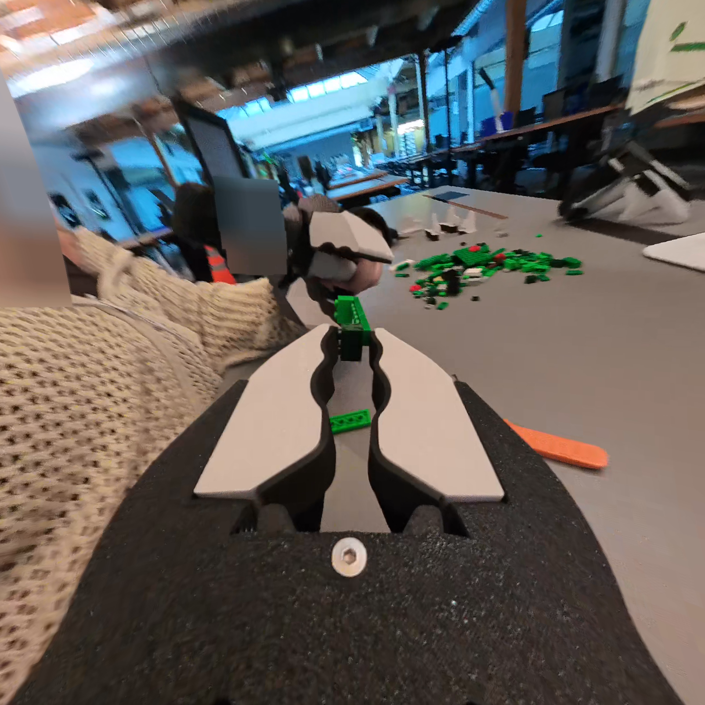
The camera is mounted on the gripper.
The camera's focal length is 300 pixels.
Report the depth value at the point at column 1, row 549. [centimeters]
17.1 cm
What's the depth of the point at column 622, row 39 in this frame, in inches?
154.5 in
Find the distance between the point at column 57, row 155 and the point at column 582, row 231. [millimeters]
7291 mm
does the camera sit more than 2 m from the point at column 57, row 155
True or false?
true
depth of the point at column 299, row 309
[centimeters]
24.3 cm
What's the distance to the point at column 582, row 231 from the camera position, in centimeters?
49.4 cm
